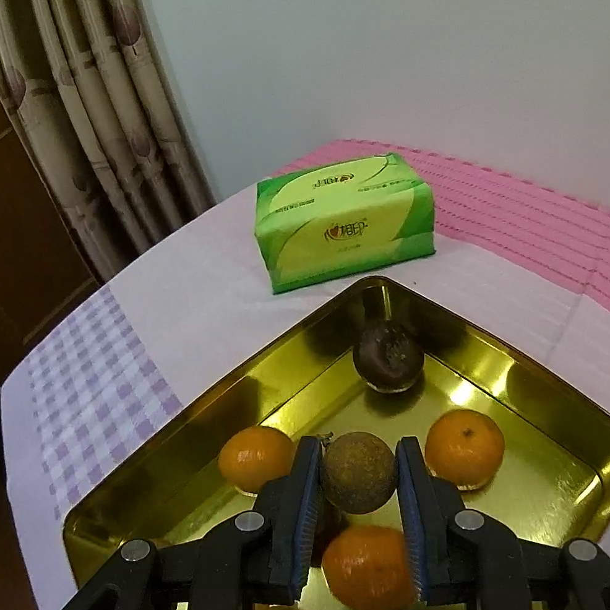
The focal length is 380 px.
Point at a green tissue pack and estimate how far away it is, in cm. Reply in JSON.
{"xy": [343, 221], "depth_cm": 26.1}
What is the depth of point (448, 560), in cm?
6.9
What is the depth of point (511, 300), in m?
0.254
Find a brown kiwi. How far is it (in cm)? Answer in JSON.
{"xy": [359, 480], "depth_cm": 10.7}
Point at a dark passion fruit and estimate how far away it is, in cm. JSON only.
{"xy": [387, 355], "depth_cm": 20.7}
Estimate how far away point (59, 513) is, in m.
0.196
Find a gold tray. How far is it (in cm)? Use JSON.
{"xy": [565, 392], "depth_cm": 15.3}
